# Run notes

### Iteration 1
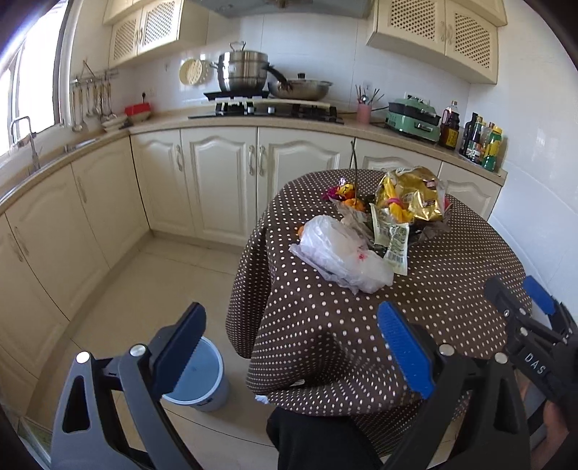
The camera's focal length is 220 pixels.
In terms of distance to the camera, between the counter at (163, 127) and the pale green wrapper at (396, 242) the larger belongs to the counter.
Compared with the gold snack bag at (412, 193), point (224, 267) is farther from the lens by 36.6 inches.
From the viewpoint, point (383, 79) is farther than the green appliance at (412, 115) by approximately 8.9 inches.

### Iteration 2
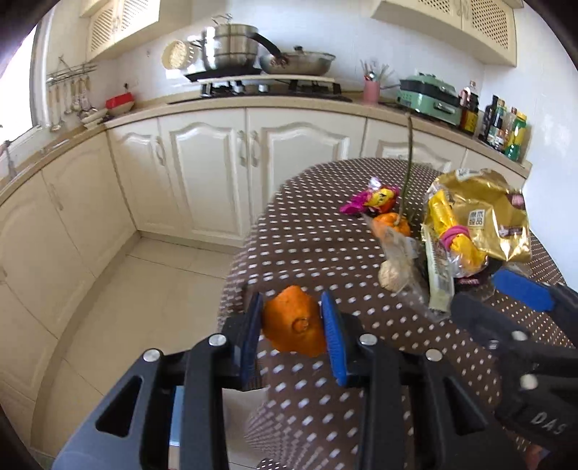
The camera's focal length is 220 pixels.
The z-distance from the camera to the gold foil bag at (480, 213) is 6.6 inches.
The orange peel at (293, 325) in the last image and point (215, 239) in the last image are 42.6 inches apart.

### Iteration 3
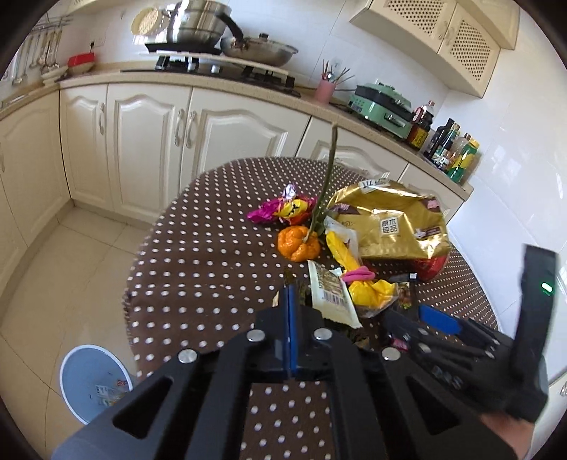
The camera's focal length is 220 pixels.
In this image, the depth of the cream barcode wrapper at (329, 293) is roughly 6.1 inches.
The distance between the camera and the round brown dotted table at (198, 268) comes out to 6.4 inches.
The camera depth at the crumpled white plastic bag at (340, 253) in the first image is 8.6 inches.
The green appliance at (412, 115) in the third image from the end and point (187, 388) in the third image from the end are 59.2 inches apart.

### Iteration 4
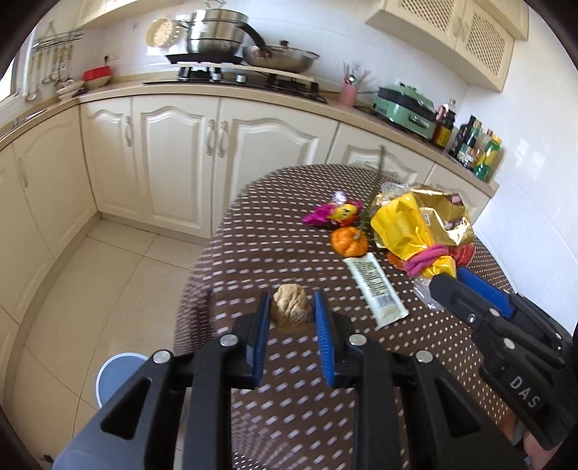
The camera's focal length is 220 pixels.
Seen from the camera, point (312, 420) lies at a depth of 4.4 inches.
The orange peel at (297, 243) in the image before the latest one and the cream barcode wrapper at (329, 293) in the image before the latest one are 2.6 inches apart.
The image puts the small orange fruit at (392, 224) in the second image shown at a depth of 8.5 inches.

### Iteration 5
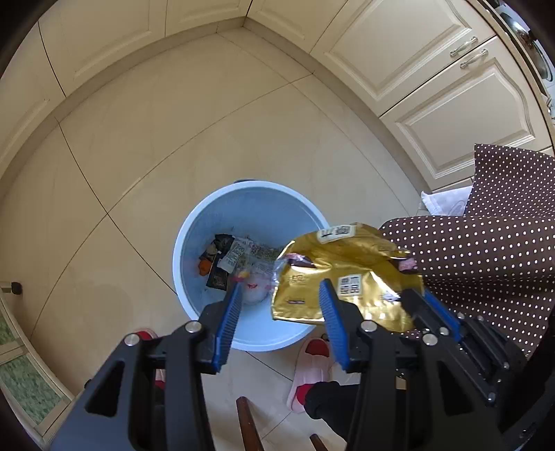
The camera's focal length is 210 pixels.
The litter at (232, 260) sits 20.1 inches from the camera.

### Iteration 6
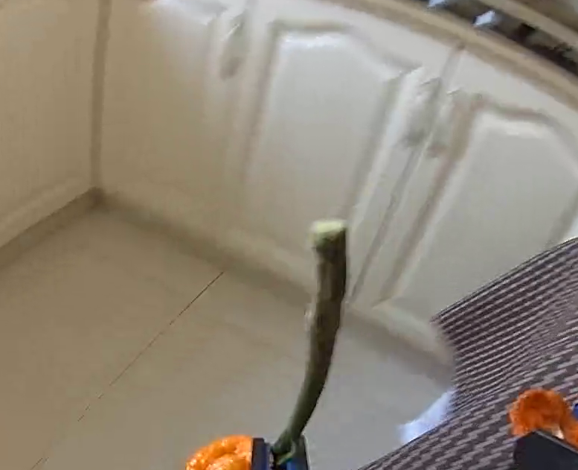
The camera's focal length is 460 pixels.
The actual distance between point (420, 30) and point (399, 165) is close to 11.0 inches.
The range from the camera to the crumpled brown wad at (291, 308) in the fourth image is 4.4 inches.
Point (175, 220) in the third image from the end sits 39.2 inches from the camera.
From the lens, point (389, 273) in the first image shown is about 8.8 inches away.
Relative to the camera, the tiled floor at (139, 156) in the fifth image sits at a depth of 19.1 inches.
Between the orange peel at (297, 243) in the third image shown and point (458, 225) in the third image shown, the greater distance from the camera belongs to point (458, 225) in the third image shown.
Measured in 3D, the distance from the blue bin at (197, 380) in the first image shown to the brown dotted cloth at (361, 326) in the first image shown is 31.7 inches.
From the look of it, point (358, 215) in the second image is 9.7 inches from the camera.
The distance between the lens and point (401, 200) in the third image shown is 8.2 inches.
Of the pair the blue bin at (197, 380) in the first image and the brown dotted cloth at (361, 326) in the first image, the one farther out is the blue bin.
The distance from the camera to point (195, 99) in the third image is 22.8 inches.
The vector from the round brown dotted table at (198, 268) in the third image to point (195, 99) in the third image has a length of 26.6 inches.
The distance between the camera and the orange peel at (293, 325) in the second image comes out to 4.1 inches.
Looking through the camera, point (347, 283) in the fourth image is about 8.4 inches away.
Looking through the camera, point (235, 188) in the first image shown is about 41.5 inches away.
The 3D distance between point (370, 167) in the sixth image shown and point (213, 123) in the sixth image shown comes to 14.8 inches.
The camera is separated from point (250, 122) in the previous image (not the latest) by 24.4 inches.
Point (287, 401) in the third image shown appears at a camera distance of 4.4 inches.
